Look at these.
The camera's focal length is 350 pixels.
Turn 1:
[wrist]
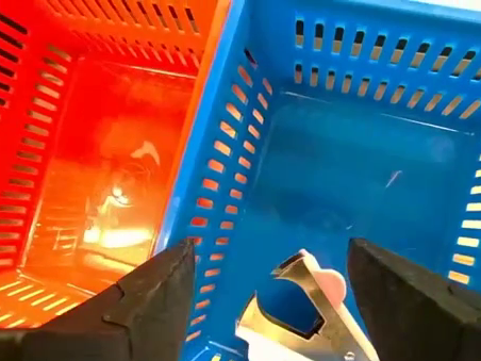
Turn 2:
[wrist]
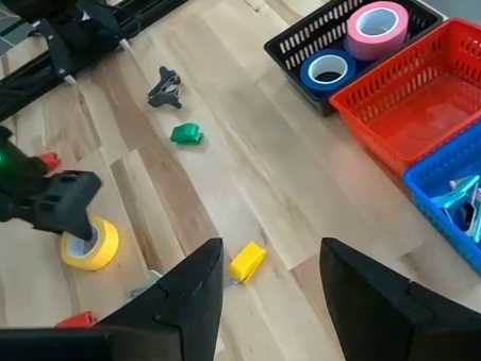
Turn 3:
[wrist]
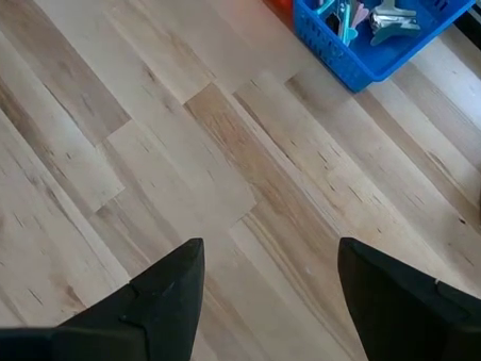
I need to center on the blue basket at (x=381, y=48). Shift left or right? right
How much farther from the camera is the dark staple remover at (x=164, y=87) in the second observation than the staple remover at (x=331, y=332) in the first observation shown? 34.1 cm
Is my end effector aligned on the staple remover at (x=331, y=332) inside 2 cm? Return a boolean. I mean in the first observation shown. false
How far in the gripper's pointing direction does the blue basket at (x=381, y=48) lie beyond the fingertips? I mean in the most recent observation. 27.9 cm
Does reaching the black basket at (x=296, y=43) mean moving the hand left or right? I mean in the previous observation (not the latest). right
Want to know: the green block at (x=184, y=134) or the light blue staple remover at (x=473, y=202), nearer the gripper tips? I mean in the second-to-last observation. the light blue staple remover
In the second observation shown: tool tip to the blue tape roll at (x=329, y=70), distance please 35.9 cm
